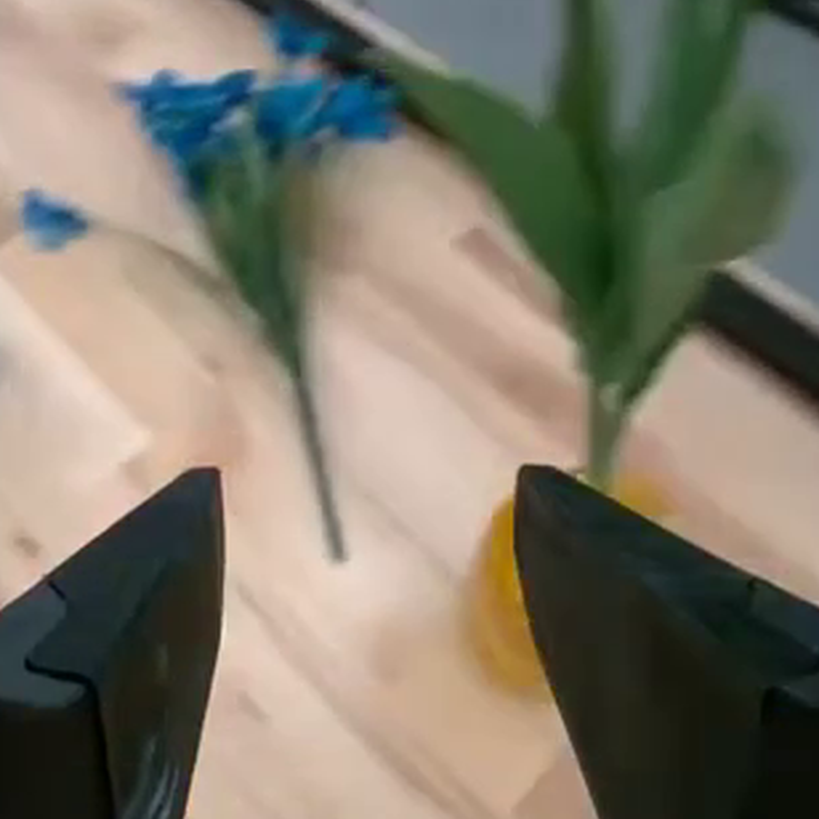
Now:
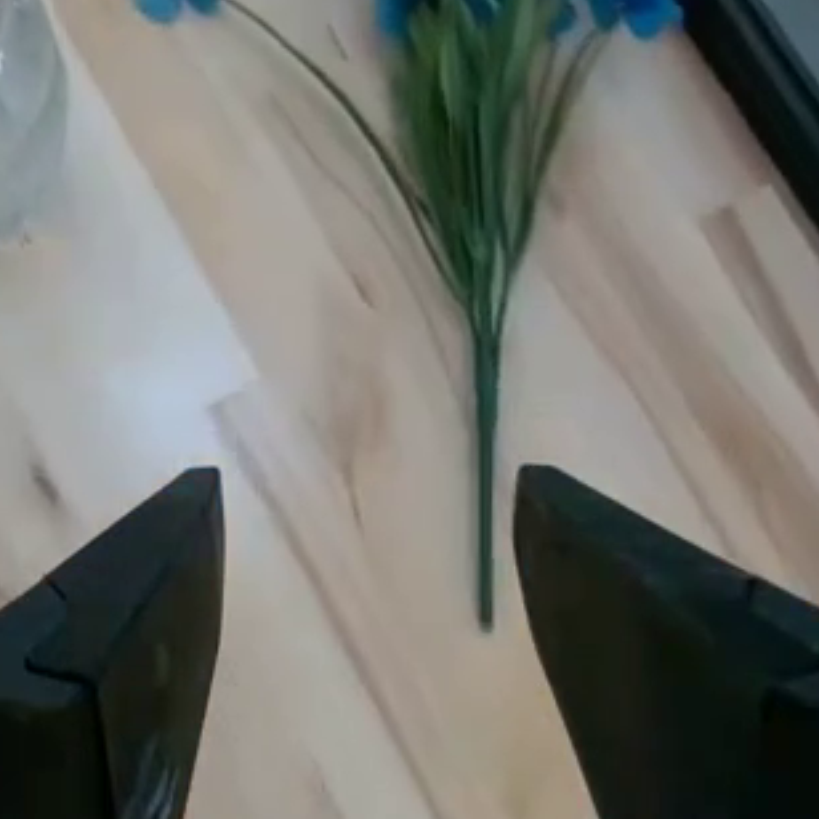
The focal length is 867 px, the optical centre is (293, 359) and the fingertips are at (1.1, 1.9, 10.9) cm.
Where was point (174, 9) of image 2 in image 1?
[61, 240]
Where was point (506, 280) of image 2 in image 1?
[299, 328]
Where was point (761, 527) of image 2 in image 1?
[553, 440]
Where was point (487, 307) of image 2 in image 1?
[291, 349]
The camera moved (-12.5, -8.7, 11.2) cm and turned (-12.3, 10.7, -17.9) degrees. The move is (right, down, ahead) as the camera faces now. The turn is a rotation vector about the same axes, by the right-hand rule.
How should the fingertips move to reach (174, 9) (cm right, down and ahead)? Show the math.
Same point in image 1: (61, 240)
Lens distortion: small
Without the rotation = (61, 240) rotated by (12.3, -10.7, 17.9) degrees = (-57, -76)
Shift in x = -57 − 174 = -231 px
Pixels from centre = -57 − 293 = -350 px
Depth = (focal length × move right − pixels from centre × move ahead) ÷ shift = (867 × (-12.5) − (-350) × 11.2) ÷ (-231) = (-10837.5 − (-3920)) ÷ (-231) = -6917.5 ÷ (-231) = 29.9 cm
Right of the camera = (x − centre x) × depth ÷ focal length = (174 − 293) × 29.9 ÷ 867 = -4.1 cm
Down from the camera = (y − centre y) × depth ÷ focal length = (9 − 359) × 29.9 ÷ 867 = -12.1 cm
From the fingertips = (right, down, depth) − fingertips = (-4.1, -12.1, 29.9) − (1.1, 1.9, 10.9) = (-5.2, -14.0, 19.0) cm
Between the fingers? no
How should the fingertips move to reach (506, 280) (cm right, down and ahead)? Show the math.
Same point in image 1: (299, 328)
Lens distortion: small
Without the rotation = (299, 328) rotated by (12.3, -10.7, 17.9) degrees = (175, 115)
Shift in x = 175 − 506 = -331 px
Pixels from centre = 175 − 293 = -118 px
Depth = (focal length × move right − pixels from centre × move ahead) ÷ shift = (867 × (-12.5) − (-118) × 11.2) ÷ (-331) = (-10837.5 − (-1321.6)) ÷ (-331) = -9515.9 ÷ (-331) = 28.7 cm
Right of the camera = (x − centre x) × depth ÷ focal length = (506 − 293) × 28.7 ÷ 867 = 7.1 cm
Down from the camera = (y − centre y) × depth ÷ focal length = (280 − 359) × 28.7 ÷ 867 = -2.6 cm
From the fingertips = (right, down, depth) − fingertips = (7.1, -2.6, 28.7) − (1.1, 1.9, 10.9) = (6.0, -4.5, 17.8) cm
Between the fingers? no
